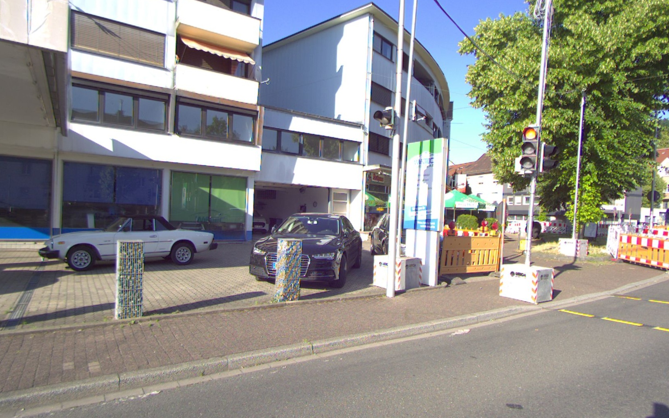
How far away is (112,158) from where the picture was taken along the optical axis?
14972mm

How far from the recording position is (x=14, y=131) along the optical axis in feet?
42.0

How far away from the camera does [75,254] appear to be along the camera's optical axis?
8.97 metres

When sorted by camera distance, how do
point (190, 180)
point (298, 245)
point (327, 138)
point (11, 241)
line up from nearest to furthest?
point (298, 245) → point (11, 241) → point (190, 180) → point (327, 138)

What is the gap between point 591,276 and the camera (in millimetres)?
11079

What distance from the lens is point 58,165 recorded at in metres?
14.0

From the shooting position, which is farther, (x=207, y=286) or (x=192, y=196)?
(x=192, y=196)

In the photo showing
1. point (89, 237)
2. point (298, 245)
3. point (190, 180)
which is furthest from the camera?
point (190, 180)

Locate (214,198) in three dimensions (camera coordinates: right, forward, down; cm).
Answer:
(-524, 1731, -44)

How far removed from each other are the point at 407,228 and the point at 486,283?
211 cm

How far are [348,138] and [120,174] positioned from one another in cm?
1104

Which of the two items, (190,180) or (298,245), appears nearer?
(298,245)

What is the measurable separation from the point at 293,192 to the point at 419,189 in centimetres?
1678

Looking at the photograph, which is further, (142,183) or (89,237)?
(142,183)

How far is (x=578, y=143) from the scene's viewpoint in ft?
55.5

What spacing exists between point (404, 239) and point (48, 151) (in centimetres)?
1280

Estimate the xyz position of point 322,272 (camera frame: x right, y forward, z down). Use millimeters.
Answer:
(-243, 7557, 1145)

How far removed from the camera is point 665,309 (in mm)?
7285

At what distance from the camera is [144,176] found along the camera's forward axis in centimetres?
1576

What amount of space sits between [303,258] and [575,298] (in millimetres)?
5536

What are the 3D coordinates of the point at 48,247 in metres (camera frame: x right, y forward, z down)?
(-6.38, 8.70, 0.82)

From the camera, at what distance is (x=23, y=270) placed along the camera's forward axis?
28.2 feet

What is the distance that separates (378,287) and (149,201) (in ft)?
37.9
